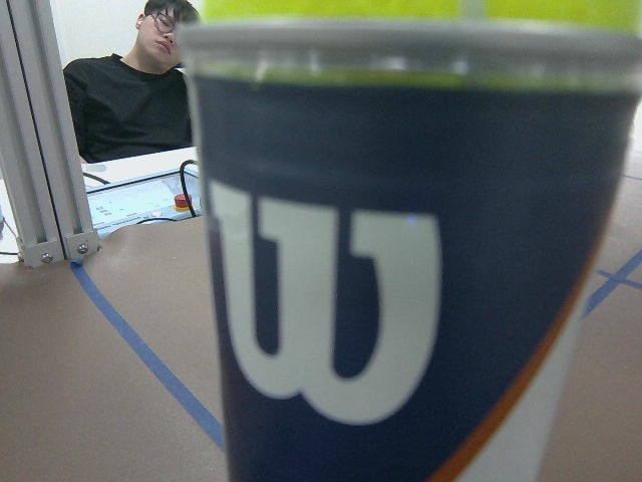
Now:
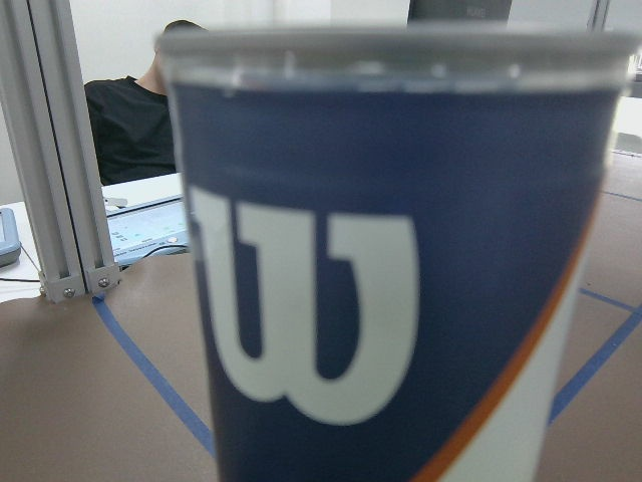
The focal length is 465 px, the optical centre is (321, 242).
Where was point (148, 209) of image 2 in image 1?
[134, 185]
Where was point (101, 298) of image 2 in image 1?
[80, 263]
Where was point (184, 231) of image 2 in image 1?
[169, 206]
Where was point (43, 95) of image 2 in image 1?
[16, 55]
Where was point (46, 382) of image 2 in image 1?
[22, 342]
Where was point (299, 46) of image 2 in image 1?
moved
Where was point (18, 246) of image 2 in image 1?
[1, 221]
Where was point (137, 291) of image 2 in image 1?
[117, 258]
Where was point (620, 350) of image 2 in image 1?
[596, 312]
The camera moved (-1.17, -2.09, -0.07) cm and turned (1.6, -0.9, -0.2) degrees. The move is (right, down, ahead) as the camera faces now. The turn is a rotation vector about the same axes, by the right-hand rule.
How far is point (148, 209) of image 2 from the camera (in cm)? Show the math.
In image 1: (134, 185)
Lens distortion: small
With the camera's turn undone = (134, 185) rotated by (-1.6, 0.9, 0.2) degrees = (143, 198)
Parallax in y = 198 - 209 = -11 px
Pixels from centre = 198 - 242 = -44 px
Depth = (focal length * move down - pixels from centre * move ahead) / parallax = (465 * (-2.09) - (-44) * (-0.07)) / (-11) = (-971.85 - 3.08) / (-11) = -974.93 / (-11) = 88.6 cm
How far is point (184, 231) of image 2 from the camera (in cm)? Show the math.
In image 1: (169, 206)
Lens distortion: small
With the camera's turn undone = (169, 206) rotated by (-1.6, 0.9, 0.2) degrees = (177, 219)
Parallax in y = 219 - 231 = -12 px
Pixels from centre = 219 - 242 = -23 px
Depth = (focal length * move down - pixels from centre * move ahead) / parallax = (465 * (-2.09) - (-23) * (-0.07)) / (-12) = (-971.85 - 1.61) / (-12) = -973.46 / (-12) = 81.1 cm
